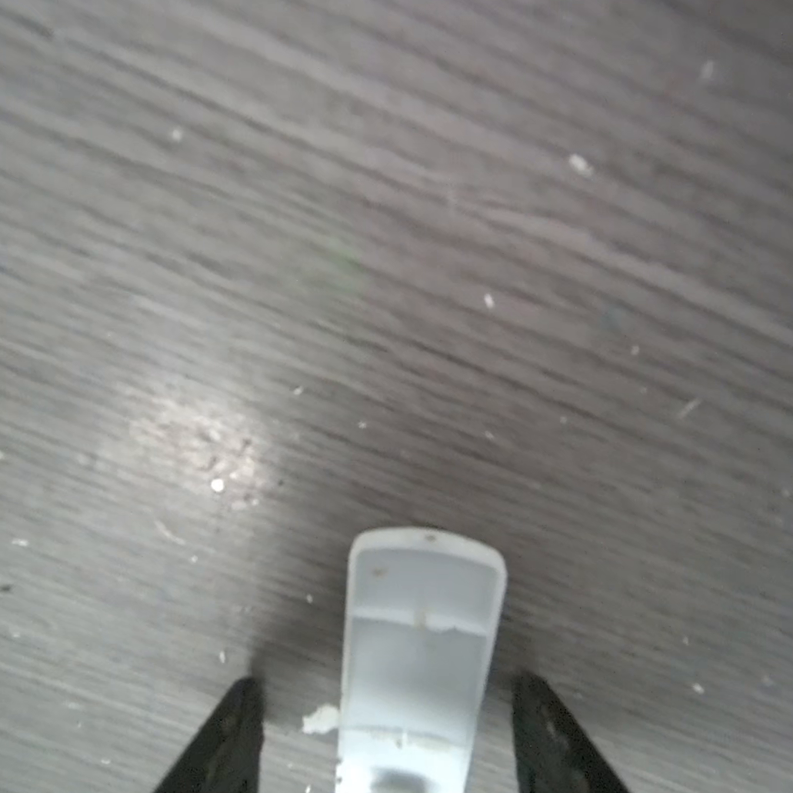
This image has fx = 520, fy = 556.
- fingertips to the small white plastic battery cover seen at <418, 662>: 1.4 cm
